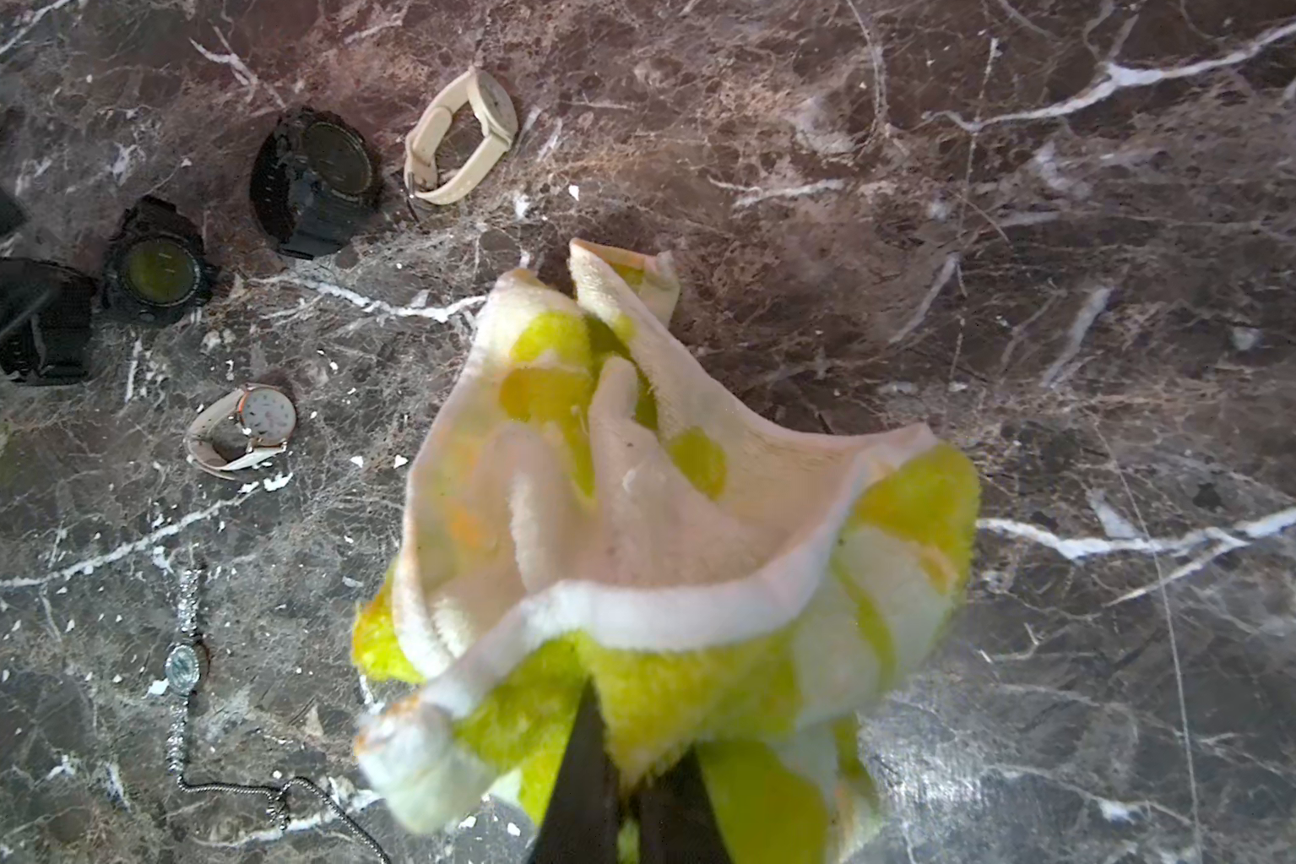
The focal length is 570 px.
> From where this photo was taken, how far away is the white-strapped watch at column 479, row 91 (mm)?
about 278 millimeters
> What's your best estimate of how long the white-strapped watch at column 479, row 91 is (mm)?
about 71 millimeters
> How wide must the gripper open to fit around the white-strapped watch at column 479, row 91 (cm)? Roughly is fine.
about 5 centimeters
